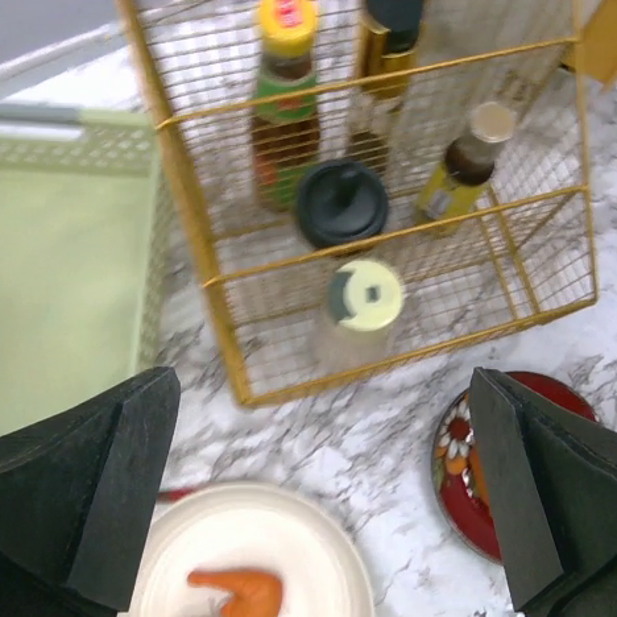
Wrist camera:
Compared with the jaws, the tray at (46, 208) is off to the left.
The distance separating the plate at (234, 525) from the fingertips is twelve inches.
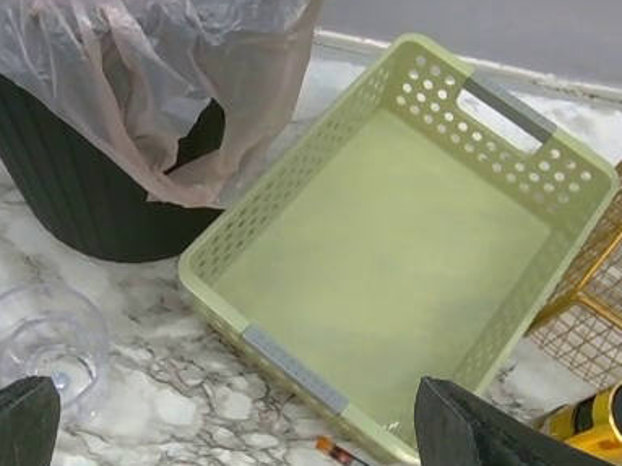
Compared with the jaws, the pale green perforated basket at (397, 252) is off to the right.
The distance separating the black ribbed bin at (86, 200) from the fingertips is eleven inches.
